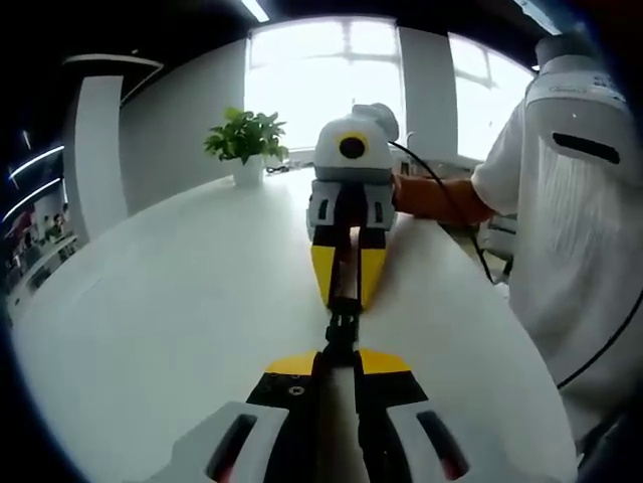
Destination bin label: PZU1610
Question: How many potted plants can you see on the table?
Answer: One

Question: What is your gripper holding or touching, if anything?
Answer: My gripper is touching a small black object that the other gripper is also holding.

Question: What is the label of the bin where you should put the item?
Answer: PZU1610

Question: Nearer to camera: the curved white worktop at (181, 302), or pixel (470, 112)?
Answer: The curved white worktop at (181, 302).

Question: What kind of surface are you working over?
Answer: A smooth white tabletop

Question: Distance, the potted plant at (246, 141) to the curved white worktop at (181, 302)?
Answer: 76.0 centimetres.

